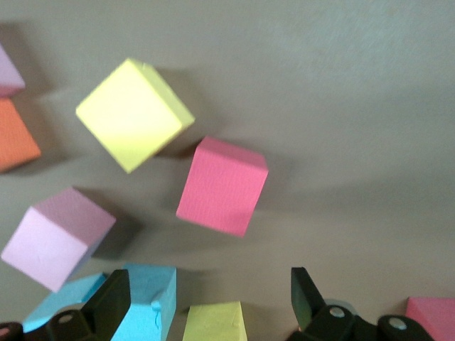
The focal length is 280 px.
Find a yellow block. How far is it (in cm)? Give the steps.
Pixel: (133, 113)
Opposite edges: (105, 79), (162, 147)
Size in the image = sqrt((162 - 105)^2 + (147 - 79)^2) = 89 px
True size ≈ 6.4 cm
Distance from the camera = focal length * true size / size in the image = 280 * 6.4 / 89 = 20.1 cm
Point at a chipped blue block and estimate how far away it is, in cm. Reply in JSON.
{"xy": [76, 291], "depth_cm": 29.3}
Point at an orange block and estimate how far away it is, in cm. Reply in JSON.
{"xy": [19, 149], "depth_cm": 25.6}
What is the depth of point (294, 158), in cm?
26.8
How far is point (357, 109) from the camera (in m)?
0.252
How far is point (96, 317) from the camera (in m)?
0.112
